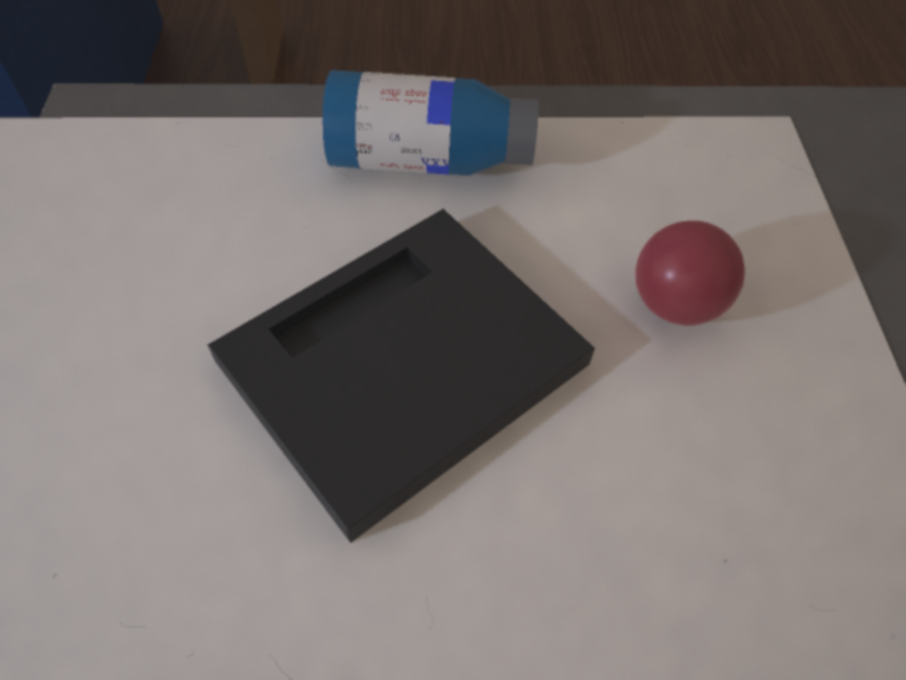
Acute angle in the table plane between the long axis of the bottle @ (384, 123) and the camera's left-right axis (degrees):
4
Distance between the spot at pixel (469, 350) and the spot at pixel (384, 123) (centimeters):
11
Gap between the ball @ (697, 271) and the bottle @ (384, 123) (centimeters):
7
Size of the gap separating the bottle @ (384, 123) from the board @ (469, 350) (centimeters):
2
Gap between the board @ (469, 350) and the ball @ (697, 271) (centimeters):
3
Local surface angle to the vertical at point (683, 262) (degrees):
54
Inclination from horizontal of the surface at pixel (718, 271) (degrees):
39
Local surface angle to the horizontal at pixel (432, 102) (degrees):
23
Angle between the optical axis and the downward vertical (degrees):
34
